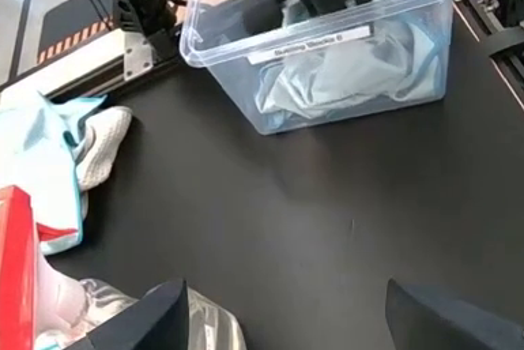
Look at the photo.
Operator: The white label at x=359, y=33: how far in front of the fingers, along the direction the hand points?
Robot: 0.311 m
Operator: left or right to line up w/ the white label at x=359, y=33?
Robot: Right
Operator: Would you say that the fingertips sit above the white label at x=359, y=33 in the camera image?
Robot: No
